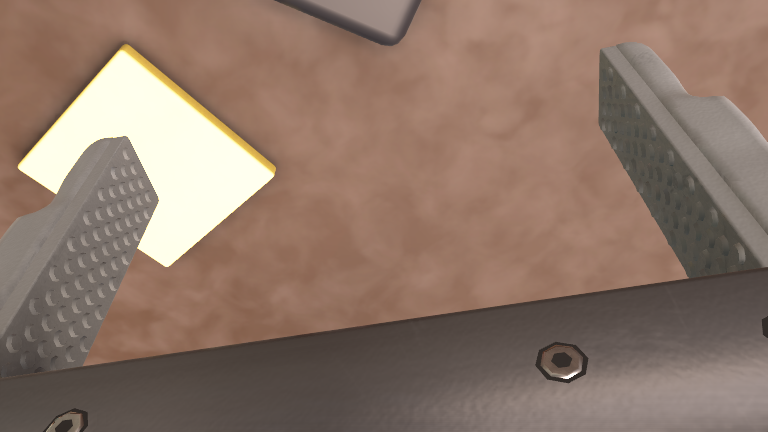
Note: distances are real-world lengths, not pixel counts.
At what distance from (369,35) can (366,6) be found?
0.018m

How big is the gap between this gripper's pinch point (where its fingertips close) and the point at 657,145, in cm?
6.7

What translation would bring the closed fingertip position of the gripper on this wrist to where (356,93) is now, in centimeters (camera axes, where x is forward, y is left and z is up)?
(27.8, 1.4, 6.3)

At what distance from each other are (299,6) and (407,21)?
65 millimetres

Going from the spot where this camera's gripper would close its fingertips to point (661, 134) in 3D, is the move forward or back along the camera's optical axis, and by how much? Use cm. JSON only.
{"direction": "back", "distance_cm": 4.1}

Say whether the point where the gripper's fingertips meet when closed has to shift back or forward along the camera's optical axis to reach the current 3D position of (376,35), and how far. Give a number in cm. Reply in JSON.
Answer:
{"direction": "forward", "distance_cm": 22.9}

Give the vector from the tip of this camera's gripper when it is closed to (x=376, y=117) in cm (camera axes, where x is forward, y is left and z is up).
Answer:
(28.9, 0.0, 4.8)

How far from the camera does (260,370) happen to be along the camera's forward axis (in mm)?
66

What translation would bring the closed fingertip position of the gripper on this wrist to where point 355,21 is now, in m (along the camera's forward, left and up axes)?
(0.223, 0.012, 0.095)

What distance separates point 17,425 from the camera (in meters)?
0.066

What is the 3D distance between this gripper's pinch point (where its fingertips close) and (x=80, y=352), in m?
0.077

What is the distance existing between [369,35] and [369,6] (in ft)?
0.060

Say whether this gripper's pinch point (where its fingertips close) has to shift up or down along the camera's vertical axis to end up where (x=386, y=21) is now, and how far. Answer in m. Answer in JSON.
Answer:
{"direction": "up", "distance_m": 0.095}

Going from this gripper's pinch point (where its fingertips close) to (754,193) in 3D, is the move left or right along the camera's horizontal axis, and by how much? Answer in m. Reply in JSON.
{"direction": "right", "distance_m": 0.059}

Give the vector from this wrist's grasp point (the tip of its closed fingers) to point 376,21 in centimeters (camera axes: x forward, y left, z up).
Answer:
(22.3, -0.1, 9.5)

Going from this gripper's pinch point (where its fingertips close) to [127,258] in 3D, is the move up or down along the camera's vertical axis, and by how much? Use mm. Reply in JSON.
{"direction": "down", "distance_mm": 30}

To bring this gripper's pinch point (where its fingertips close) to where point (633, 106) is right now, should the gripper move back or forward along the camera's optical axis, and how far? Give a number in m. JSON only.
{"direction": "back", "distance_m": 0.031}

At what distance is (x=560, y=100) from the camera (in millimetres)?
434

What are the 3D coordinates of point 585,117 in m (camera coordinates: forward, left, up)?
(0.442, -0.142, 0.069)

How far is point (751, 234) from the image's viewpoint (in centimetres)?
8.6
